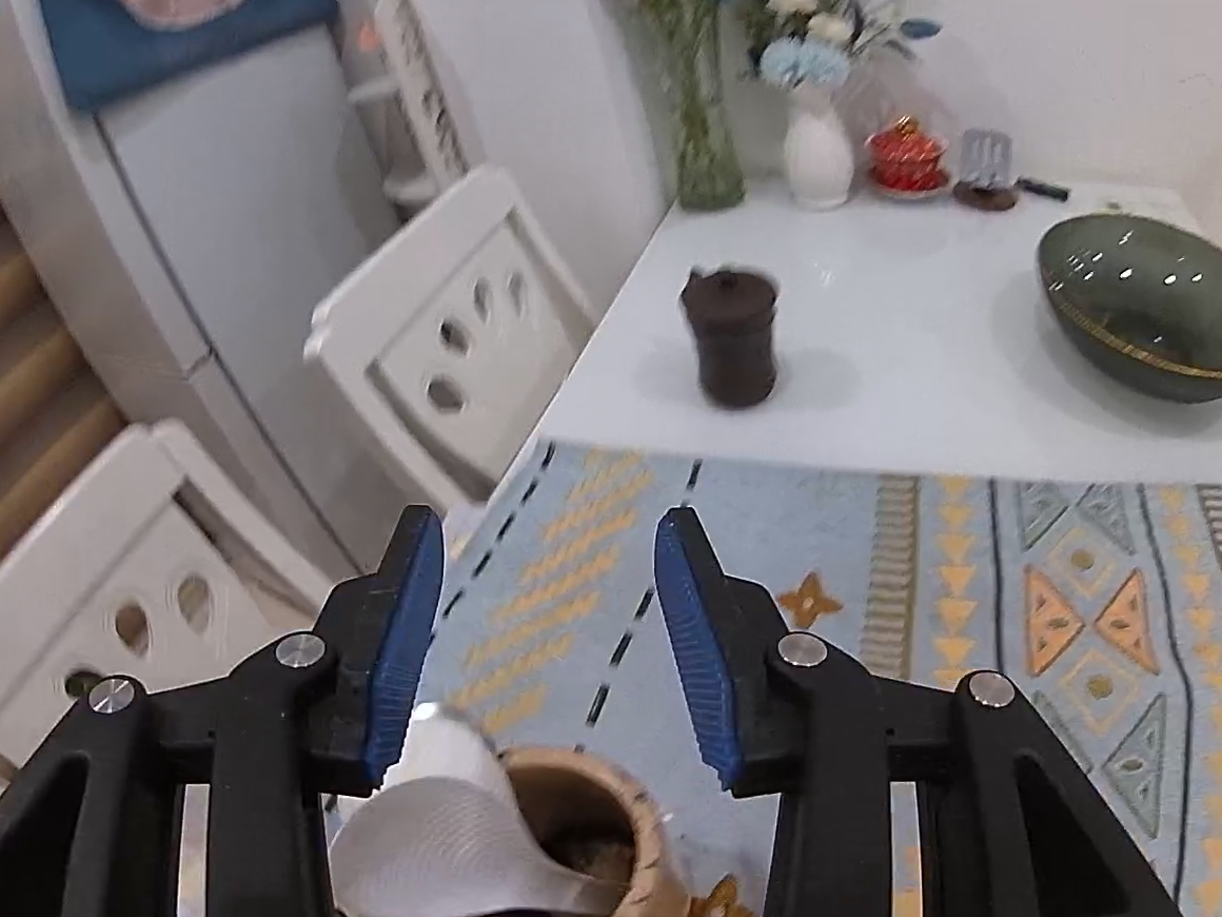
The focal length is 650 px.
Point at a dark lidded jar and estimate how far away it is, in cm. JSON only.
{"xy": [730, 338], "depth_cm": 48.8}
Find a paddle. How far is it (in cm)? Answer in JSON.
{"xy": [428, 850], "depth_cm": 15.8}
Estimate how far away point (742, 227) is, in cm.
80.6
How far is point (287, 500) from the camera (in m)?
1.048
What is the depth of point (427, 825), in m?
0.159
